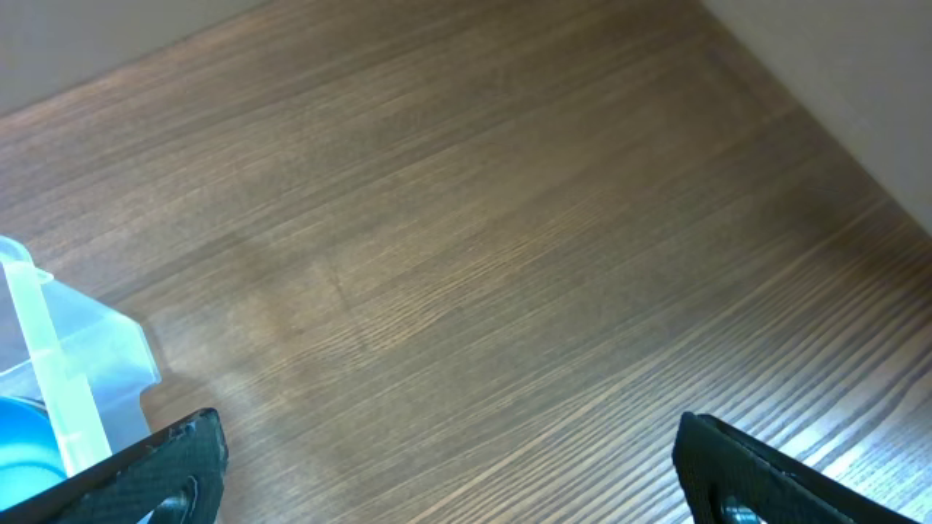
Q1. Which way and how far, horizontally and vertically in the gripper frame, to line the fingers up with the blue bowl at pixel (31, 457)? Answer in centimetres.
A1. 27.9 left, then 17.1 down

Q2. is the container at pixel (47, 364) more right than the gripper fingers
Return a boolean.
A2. false

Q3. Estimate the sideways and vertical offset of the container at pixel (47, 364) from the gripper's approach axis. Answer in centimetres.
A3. 21.6 left, then 7.9 down

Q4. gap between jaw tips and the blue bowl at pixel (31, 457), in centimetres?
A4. 35.9

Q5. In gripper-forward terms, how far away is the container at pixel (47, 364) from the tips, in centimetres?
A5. 12.5

